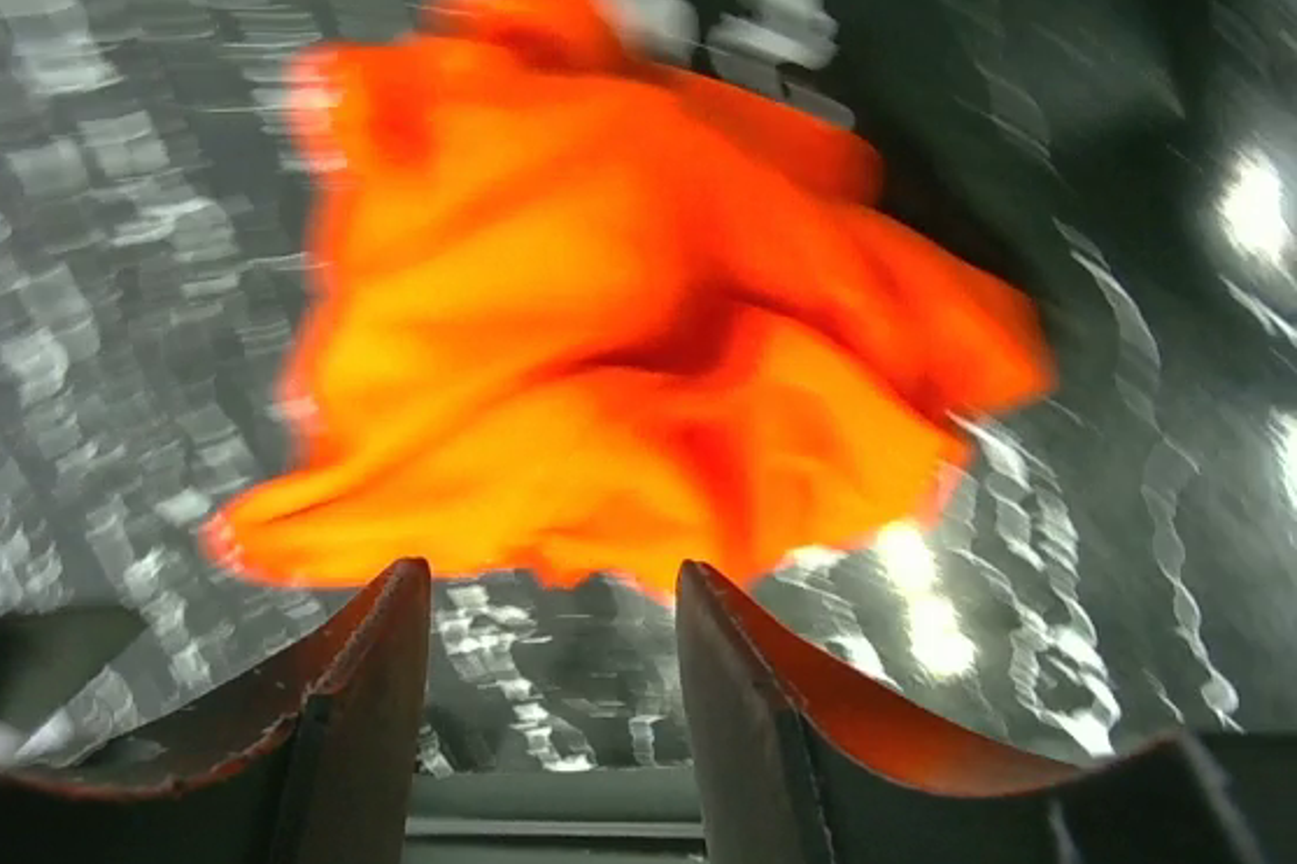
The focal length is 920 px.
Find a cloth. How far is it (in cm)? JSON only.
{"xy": [627, 338], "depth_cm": 21.5}
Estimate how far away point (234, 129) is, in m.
0.366
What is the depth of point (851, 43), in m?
0.234
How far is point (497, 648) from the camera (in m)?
0.394
